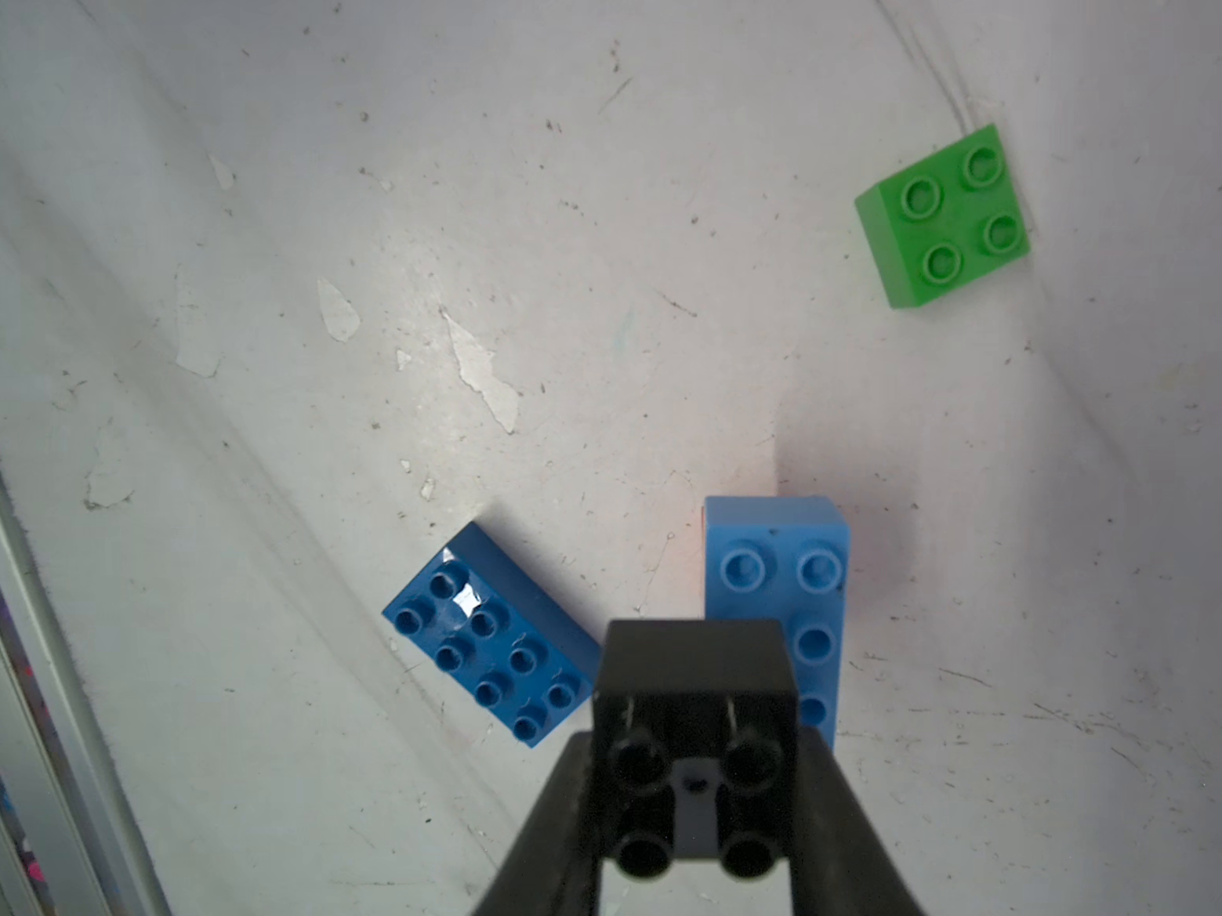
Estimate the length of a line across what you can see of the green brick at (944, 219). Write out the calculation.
Real span ≈ 3.1 cm
Endpoints: (917, 163), (973, 279)
Apparent span = √((973 − 917)² + (279 − 163)²) = 129 px
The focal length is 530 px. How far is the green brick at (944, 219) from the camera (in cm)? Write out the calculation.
Distance from the camera = focal length × real span ÷ apparent span = 530 × 3.1 ÷ 129 = 12.7 cm
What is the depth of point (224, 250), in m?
0.157
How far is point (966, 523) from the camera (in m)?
0.174
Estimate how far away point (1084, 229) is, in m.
0.153
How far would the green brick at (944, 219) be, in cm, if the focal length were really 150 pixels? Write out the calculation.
Distance from the camera = focal length × real span ÷ apparent span = 150 × 3.1 ÷ 129 = 3.6 cm
